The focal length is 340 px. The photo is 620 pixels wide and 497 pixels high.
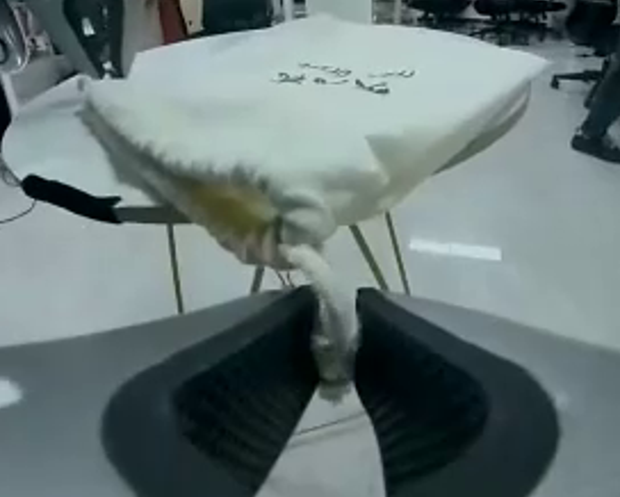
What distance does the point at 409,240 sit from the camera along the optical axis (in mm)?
1064

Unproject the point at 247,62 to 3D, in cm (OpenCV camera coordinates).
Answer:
(-5.5, -14.9, 25.3)

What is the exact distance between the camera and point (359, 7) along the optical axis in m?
0.352

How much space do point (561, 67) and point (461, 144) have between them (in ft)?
10.686

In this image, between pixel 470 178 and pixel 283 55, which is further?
pixel 470 178

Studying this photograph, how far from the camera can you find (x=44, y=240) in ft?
3.915

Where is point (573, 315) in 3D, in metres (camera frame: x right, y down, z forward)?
(0.651, 0.216, 0.783)

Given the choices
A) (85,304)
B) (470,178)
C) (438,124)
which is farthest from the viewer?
(470,178)

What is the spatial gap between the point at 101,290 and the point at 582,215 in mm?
1567

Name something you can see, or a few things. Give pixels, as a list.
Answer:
- bag (315, 99)

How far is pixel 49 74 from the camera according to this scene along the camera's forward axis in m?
2.584

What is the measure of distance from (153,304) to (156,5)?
320.2cm

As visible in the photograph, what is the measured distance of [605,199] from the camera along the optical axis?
1.045 meters

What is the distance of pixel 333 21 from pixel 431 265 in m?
0.791

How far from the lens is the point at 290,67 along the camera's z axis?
0.240 m

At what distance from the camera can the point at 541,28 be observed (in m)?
3.165

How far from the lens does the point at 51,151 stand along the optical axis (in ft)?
0.581

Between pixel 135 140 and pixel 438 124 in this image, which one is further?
pixel 135 140
